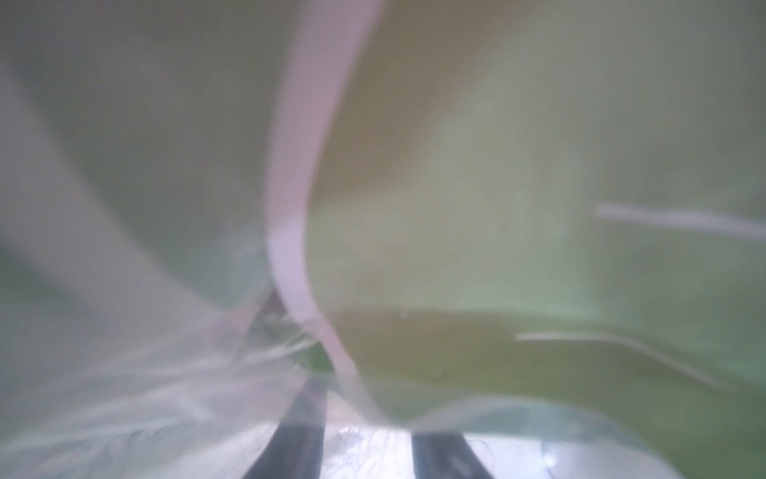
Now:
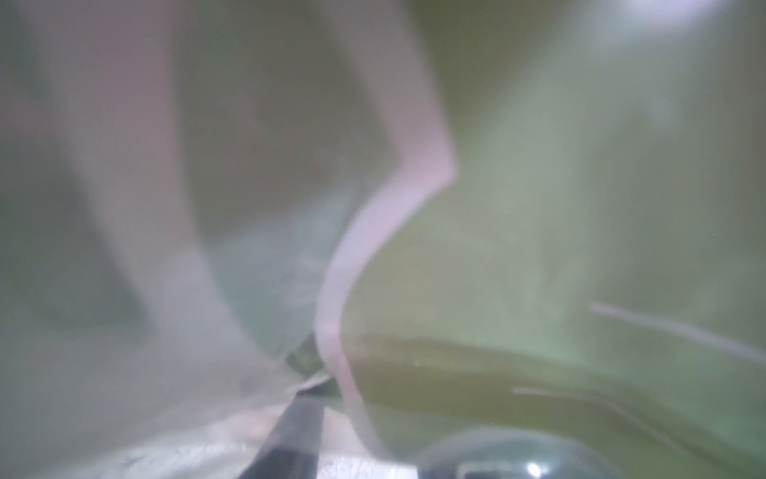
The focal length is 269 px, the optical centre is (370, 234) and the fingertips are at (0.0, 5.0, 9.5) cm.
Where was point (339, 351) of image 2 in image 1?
[316, 313]
